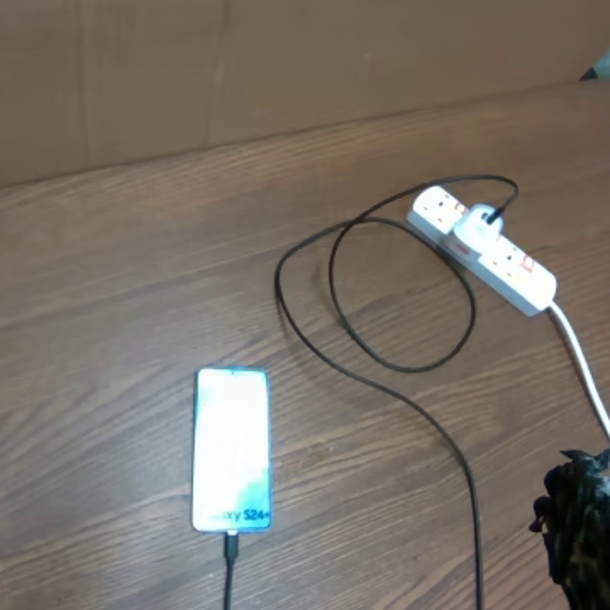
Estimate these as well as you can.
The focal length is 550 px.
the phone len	158 mm
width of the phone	74 mm
